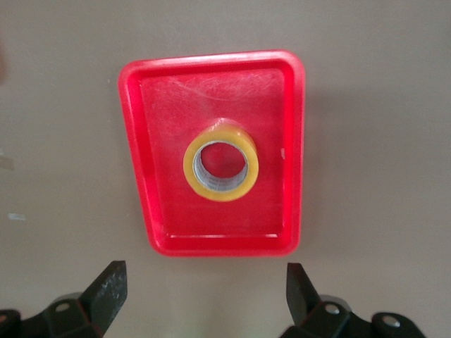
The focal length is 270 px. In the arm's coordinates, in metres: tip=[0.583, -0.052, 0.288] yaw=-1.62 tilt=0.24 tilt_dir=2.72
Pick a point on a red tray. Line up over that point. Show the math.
Red tray: at (211, 242)
Spot straight below the gripper: (234, 146)
Gap right in the image ~ -0.043 m
Gap up in the image ~ -0.181 m
Image right, in the arm's axes = (cos(yaw), sin(yaw)) = (cos(-1.62), sin(-1.62)) = (-0.049, -0.999)
Image up, in the arm's axes = (-sin(yaw), cos(yaw)) = (0.999, -0.049)
Move = gap right * image right + gap up * image up = -0.043 * (-0.049, -0.999) + (-0.181) * (0.999, -0.049) = (-0.179, 0.052) m
Goal = tip + move = (0.583, -0.052) + (-0.179, 0.052) = (0.404, 0.000) m
Distance to move = sqrt((-0.179)**2 + 0.052**2) = 0.186 m
Lined up to begin with (within 0.02 m)? 0.186 >= 0.02, so no
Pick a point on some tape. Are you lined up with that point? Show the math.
Tape: at (221, 169)
Spot straight below the gripper: (234, 146)
Gap right in the image ~ -0.022 m
Gap up in the image ~ -0.041 m
Image right, in the arm's axes = (cos(yaw), sin(yaw)) = (cos(-1.62), sin(-1.62)) = (-0.049, -0.999)
Image up, in the arm's axes = (-sin(yaw), cos(yaw)) = (0.999, -0.049)
Move = gap right * image right + gap up * image up = -0.022 * (-0.049, -0.999) + (-0.041) * (0.999, -0.049) = (-0.040, 0.024) m
Goal = tip + move = (0.583, -0.052) + (-0.040, 0.024) = (0.543, -0.028) m
Distance to move = sqrt((-0.040)**2 + 0.024**2) = 0.047 m
Lined up (within 0.02 m)? 0.047 >= 0.02, so no
